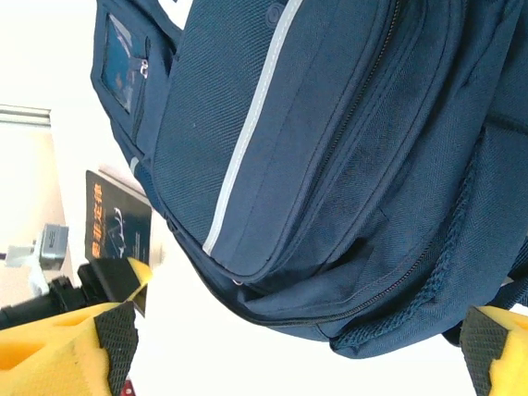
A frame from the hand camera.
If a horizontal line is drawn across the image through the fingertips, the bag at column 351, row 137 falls above it.
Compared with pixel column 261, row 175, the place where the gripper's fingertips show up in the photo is lower.
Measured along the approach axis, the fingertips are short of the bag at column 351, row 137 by 10.3 cm.
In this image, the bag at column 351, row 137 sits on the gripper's right.
